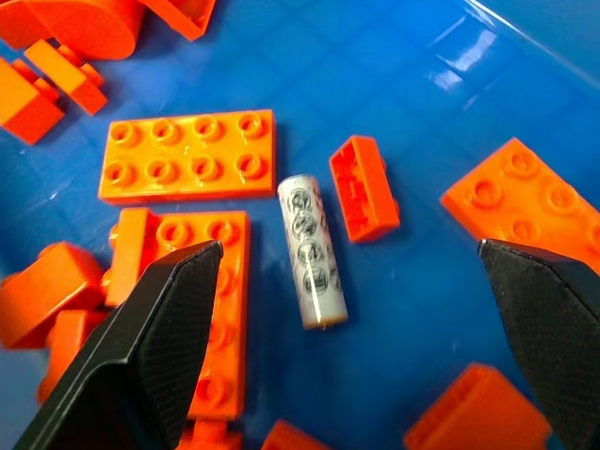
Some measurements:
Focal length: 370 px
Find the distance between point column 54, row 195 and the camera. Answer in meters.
0.136
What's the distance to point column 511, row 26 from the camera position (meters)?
0.148
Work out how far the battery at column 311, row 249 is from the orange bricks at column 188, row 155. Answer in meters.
0.055
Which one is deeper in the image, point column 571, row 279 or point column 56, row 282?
point column 56, row 282
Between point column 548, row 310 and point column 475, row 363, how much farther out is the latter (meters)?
0.035
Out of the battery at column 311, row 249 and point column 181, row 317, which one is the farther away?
battery at column 311, row 249
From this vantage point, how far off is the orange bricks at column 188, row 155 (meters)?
0.130
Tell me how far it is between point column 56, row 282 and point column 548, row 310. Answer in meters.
0.128
